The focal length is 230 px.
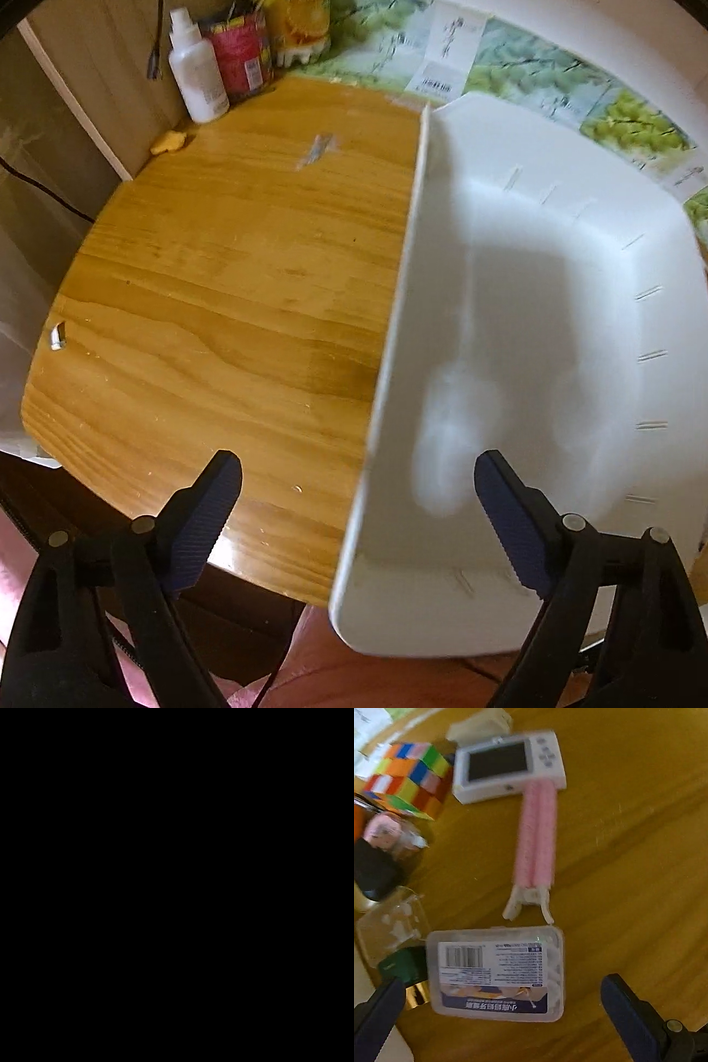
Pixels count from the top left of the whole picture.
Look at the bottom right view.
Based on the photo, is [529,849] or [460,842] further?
[460,842]

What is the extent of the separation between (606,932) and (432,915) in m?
0.144

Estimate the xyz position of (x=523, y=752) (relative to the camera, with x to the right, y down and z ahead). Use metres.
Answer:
(-0.003, -0.112, 0.174)

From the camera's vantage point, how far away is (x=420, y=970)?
0.149m

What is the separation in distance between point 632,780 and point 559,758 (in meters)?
0.072

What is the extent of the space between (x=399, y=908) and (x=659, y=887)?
8.95 inches

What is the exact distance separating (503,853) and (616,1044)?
183 millimetres

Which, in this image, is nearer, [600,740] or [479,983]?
[479,983]

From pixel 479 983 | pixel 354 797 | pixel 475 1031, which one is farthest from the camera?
pixel 354 797

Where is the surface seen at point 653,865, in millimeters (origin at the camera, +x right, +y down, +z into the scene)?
(99, -18, 170)

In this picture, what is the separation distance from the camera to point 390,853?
0.188 meters

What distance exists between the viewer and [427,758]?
16.1 centimetres

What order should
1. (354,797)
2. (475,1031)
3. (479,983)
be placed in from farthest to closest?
(354,797)
(475,1031)
(479,983)

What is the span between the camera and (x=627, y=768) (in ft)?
0.618

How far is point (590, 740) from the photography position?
0.654 ft

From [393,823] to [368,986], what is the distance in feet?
0.528

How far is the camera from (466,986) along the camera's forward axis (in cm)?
13.9

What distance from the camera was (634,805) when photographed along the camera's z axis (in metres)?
0.181

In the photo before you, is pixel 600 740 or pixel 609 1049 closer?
pixel 609 1049

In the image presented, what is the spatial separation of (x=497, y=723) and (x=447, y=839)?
0.117m

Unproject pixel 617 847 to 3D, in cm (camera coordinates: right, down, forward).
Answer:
(6.9, -3.1, 17.7)

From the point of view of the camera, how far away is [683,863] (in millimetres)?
166

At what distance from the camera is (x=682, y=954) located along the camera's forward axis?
153 millimetres
